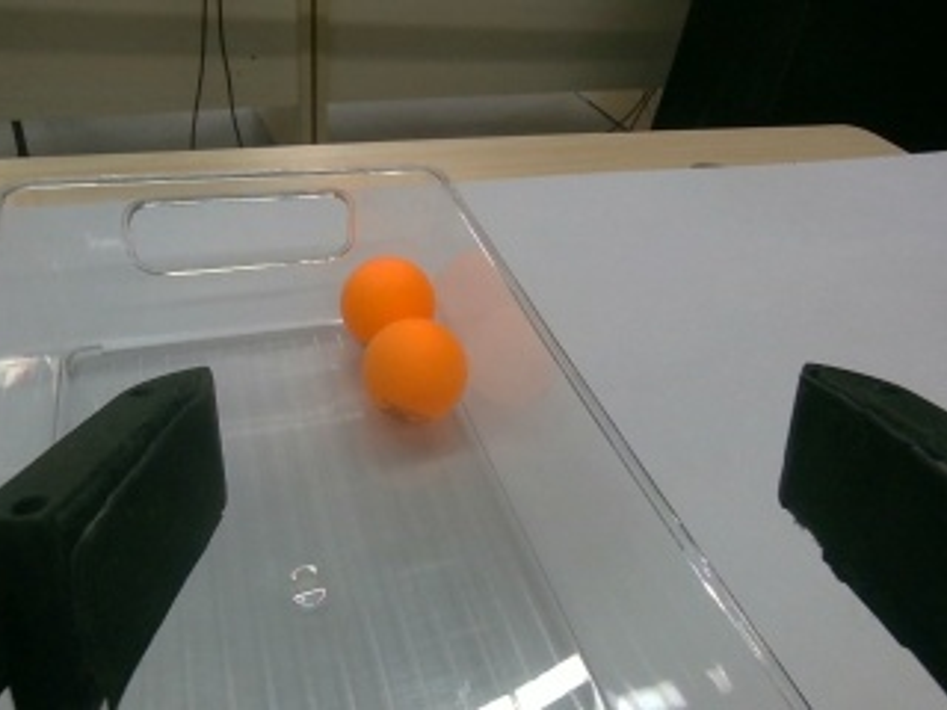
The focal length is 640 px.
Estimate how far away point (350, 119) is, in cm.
157.4
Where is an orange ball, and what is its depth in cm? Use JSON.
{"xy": [389, 288], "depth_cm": 25.8}
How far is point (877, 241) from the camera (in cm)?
42.6
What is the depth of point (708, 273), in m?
0.370
